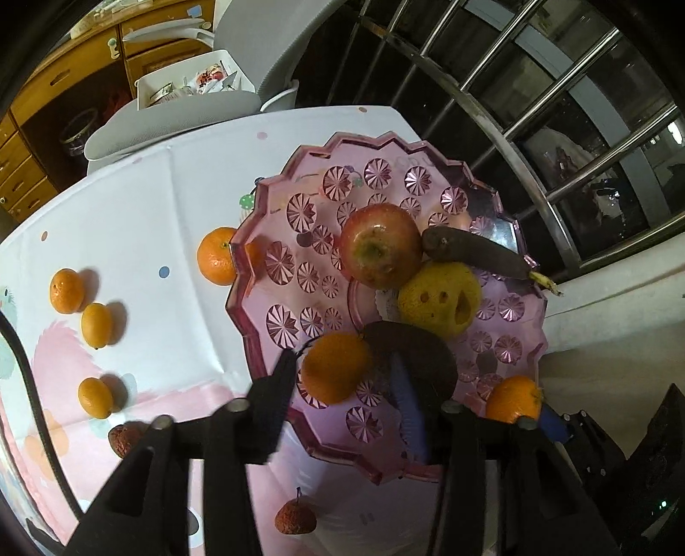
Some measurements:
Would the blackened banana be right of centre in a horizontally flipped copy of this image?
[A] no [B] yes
A

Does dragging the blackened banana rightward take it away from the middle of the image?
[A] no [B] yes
B

